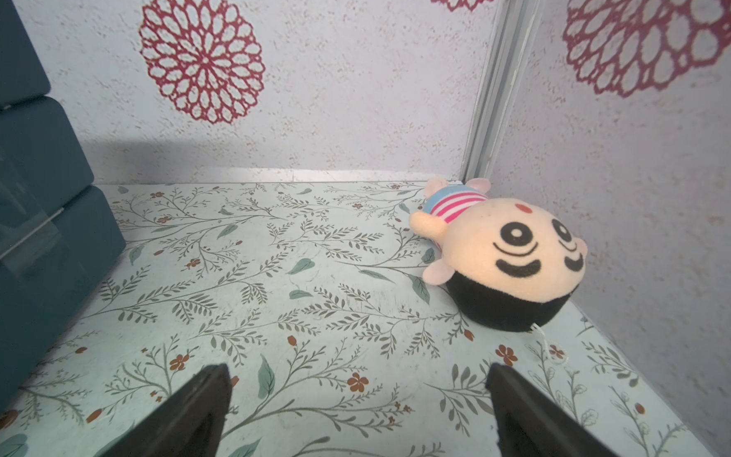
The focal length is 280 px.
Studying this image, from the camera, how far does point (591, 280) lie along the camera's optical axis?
0.329m

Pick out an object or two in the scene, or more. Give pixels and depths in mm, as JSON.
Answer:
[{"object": "plush doll", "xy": [510, 257], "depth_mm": 218}]

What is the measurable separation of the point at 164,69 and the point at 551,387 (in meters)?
0.593

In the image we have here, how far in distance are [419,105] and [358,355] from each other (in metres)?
0.412

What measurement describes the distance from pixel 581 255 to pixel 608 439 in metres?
0.122

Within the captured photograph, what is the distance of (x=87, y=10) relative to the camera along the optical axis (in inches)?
14.13

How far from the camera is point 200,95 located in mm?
427

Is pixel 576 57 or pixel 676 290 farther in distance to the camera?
pixel 576 57

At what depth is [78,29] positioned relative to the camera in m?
0.368

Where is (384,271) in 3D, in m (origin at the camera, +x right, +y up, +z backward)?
(0.021, -0.045, -0.312)

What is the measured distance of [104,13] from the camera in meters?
0.363

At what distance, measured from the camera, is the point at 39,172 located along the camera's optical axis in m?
0.195

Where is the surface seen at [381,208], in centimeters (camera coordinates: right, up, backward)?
(2.4, 2.9, -41.9)

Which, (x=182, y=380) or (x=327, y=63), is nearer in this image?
(x=182, y=380)

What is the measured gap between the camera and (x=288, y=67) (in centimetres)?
43.1

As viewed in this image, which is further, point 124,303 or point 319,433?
point 124,303

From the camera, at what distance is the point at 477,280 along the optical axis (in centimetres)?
23.4

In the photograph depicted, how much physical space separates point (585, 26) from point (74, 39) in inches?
26.01
